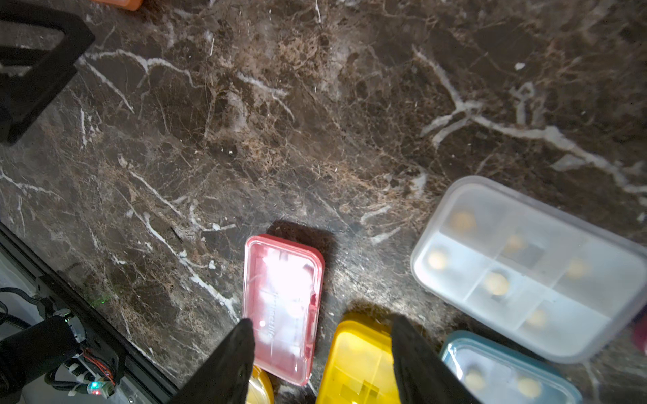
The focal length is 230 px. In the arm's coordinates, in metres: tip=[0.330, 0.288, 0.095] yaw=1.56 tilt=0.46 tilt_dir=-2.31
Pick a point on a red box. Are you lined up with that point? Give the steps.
Red box: pixel (284, 265)
Going straight down, the gripper lands at: (362, 254)
Offset right in the image ≈ -0.054 m
Offset up in the image ≈ -0.008 m
Image right, in the arm's axes = (cos(yaw), sin(yaw)) = (cos(1.56), sin(1.56)) = (0.011, 1.000)
Image up, in the arm's axes = (-sin(yaw), cos(yaw)) = (-1.000, 0.011)
Move = offset right · image right + offset up · image up = -0.054 · (0.011, 1.000) + (-0.008) · (-1.000, 0.011) = (0.007, -0.054) m
Goal = tip + move = (0.330, 0.288) + (0.007, -0.054) = (0.337, 0.234) m
Distance to move = √(0.007² + (-0.054)²) = 0.054 m
Lined up (within 0.02 m)? 0.054 ≥ 0.02, so no
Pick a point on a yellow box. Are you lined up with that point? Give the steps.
Yellow box: pixel (358, 380)
Going straight down, the gripper lands at: (362, 254)
Offset right in the image ≈ 0.004 m
Offset up in the image ≈ -0.084 m
Image right, in the arm's axes = (cos(yaw), sin(yaw)) = (cos(1.56), sin(1.56)) = (0.011, 1.000)
Image up, in the arm's axes = (-sin(yaw), cos(yaw)) = (-1.000, 0.011)
Move = offset right · image right + offset up · image up = 0.004 · (0.011, 1.000) + (-0.084) · (-1.000, 0.011) = (0.084, 0.003) m
Goal = tip + move = (0.330, 0.288) + (0.084, 0.003) = (0.414, 0.291) m
Distance to move = √(0.084² + 0.003²) = 0.084 m
Lined up (within 0.02 m)? 0.084 ≥ 0.02, so no
